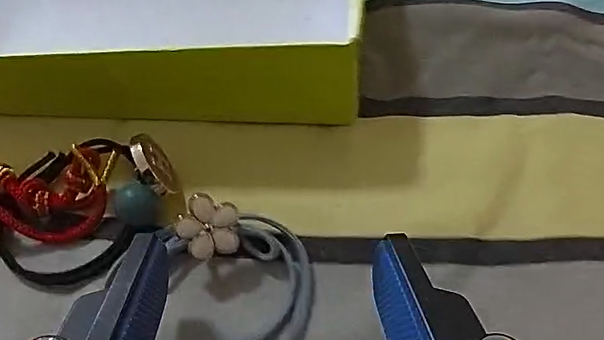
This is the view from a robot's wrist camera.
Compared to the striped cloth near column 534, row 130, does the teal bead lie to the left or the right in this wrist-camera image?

Left

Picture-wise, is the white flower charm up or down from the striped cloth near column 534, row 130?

Down

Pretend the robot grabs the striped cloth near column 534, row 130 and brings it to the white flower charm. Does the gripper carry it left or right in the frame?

Left

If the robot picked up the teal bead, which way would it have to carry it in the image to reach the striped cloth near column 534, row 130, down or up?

Up

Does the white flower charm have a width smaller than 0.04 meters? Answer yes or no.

Yes

